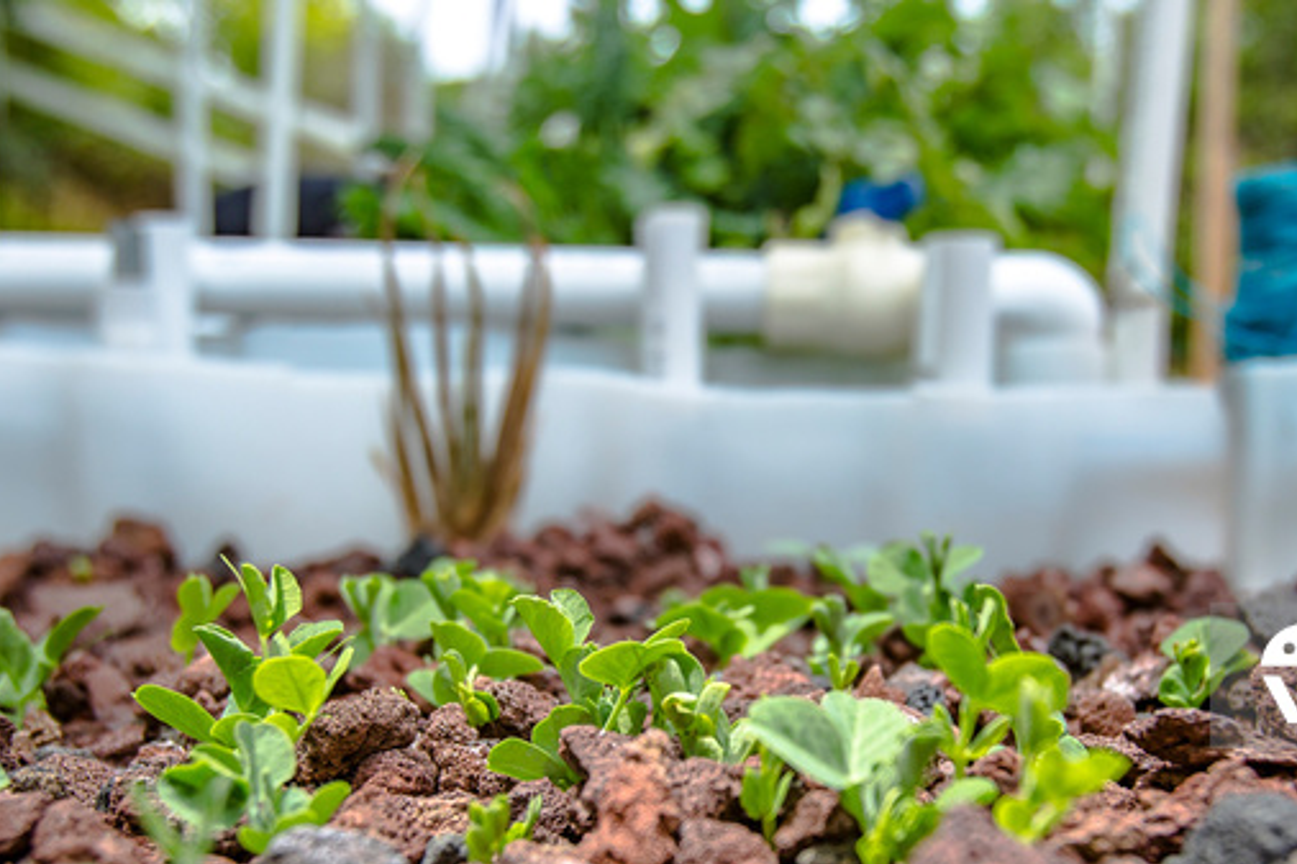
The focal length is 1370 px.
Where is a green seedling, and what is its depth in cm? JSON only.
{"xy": [262, 667], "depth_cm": 30.8}
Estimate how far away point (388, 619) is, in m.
0.41
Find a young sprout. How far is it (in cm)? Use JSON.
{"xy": [8, 657], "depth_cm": 39.4}
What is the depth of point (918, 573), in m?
0.43
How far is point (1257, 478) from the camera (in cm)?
58.5
